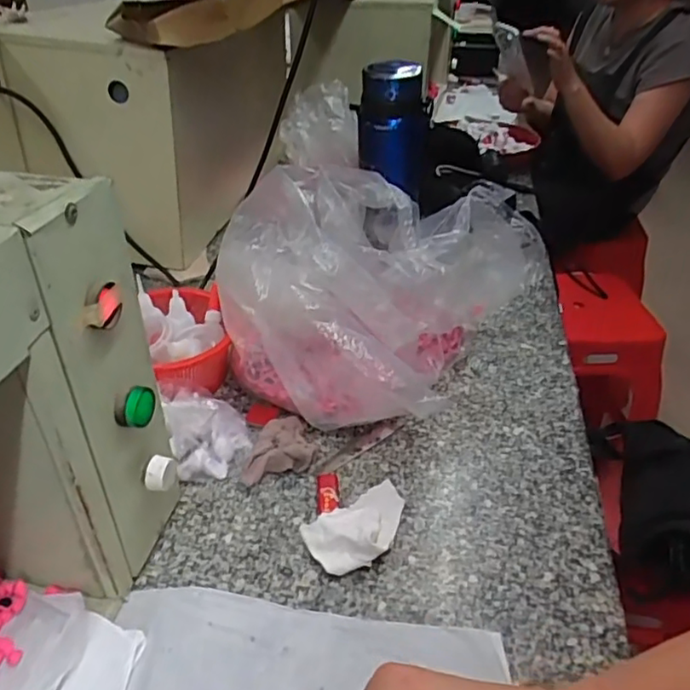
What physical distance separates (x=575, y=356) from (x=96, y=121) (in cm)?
90.5

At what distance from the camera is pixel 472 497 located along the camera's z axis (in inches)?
21.01

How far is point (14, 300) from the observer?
300 millimetres

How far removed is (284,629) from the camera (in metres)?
0.42

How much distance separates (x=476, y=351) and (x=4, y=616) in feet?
1.70

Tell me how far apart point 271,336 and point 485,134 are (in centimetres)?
84.2

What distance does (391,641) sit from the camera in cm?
42.6

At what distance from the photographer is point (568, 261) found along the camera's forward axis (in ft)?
4.54

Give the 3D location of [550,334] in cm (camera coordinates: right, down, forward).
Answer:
(24.9, -1.3, 74.2)

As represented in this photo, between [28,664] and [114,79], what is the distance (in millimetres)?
627

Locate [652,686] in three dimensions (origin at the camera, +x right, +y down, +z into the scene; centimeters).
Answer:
(14.3, 15.8, 28.4)

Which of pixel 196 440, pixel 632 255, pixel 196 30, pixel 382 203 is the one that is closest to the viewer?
pixel 196 440

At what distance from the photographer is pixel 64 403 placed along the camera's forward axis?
34.8 centimetres

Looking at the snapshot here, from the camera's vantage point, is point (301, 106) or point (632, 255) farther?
point (632, 255)

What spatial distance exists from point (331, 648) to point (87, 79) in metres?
0.69

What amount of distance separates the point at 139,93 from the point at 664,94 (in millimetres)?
1025

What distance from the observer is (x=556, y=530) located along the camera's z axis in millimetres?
504

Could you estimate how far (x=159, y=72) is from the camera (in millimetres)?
712

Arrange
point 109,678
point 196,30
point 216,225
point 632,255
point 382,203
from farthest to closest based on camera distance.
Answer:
point 632,255
point 216,225
point 196,30
point 382,203
point 109,678

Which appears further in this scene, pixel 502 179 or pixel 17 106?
pixel 502 179

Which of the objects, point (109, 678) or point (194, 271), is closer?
point (109, 678)

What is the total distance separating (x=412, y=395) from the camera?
48.9 centimetres

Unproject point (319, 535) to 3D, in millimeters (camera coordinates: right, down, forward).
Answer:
(-20, 149, 480)
